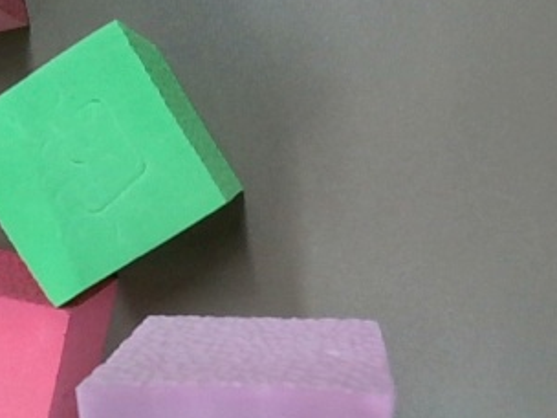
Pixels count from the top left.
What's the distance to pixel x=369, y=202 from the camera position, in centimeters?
26.5
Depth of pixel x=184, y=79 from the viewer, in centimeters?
26.3
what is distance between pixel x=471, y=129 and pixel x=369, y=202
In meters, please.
0.046
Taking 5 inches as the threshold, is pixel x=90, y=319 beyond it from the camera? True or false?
true
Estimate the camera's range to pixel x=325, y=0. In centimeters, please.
26.0
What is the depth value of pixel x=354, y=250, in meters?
0.267
